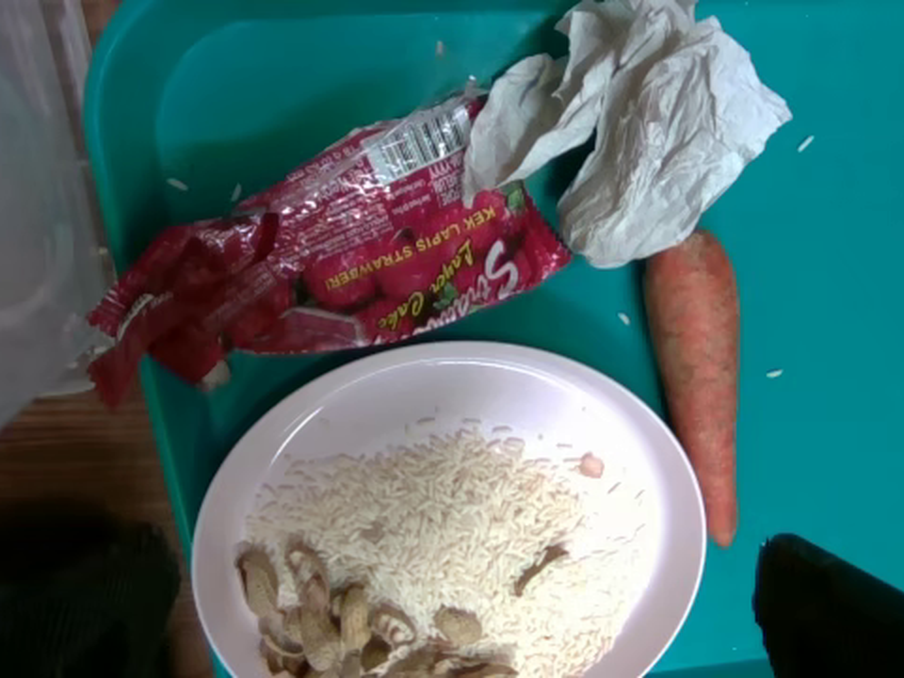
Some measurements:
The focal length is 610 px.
to line up with the gripper, the white tissue should go in the frame to the left.
Carrying the red wrapper to the carrot means a horizontal move to the right in the frame.
The vertical direction in the image that takes the gripper toward the white tissue is up.
Sliding the carrot over to the white tissue would move it in the image in this vertical direction: up.
Toward the white tissue, the red wrapper must move in the image in this vertical direction: up.
